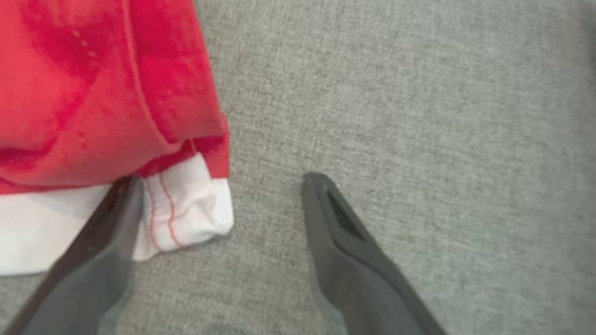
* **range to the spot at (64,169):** 7.0 cm
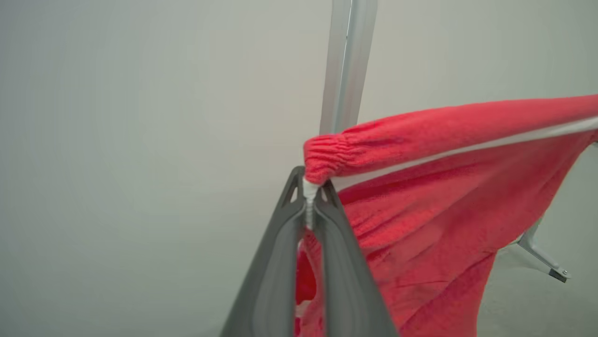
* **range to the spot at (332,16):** 33.1 cm
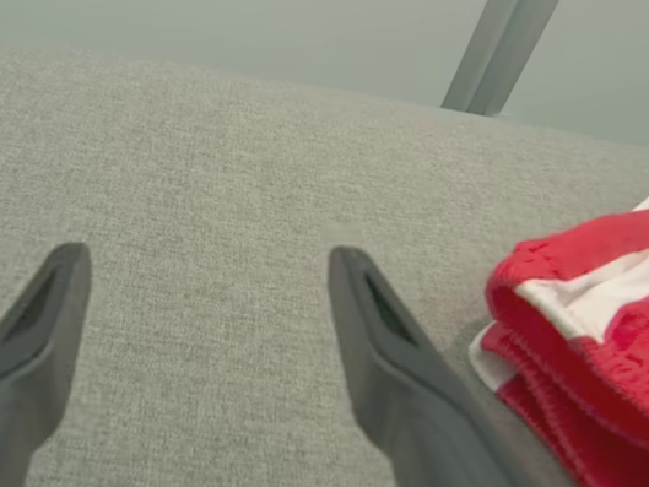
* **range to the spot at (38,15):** 60.3 cm
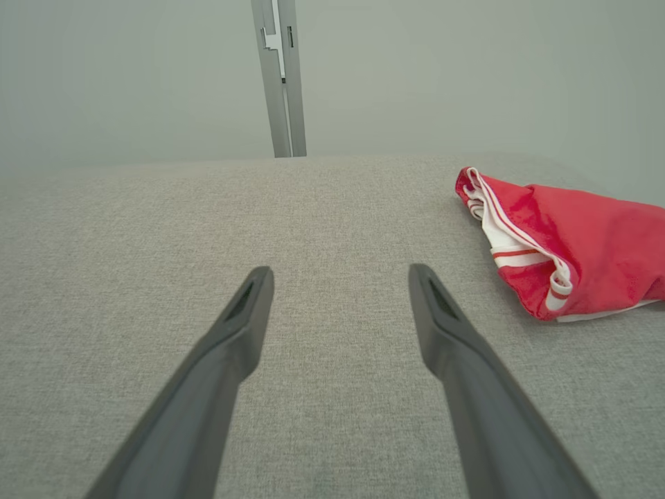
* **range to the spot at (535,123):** 71.7 cm
